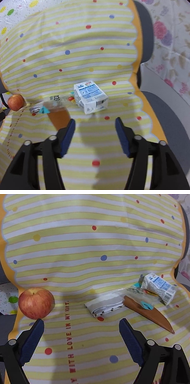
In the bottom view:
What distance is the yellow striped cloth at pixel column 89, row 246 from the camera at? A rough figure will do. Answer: 20 centimeters
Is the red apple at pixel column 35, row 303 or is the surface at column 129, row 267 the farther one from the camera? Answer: the surface at column 129, row 267
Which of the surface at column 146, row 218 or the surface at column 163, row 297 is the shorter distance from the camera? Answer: the surface at column 146, row 218
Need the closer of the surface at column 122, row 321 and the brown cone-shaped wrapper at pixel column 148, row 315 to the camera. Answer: the surface at column 122, row 321
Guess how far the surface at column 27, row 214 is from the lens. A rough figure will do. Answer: 14 centimeters
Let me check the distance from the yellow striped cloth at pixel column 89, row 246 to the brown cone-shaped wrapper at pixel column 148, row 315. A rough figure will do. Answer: 19 centimeters
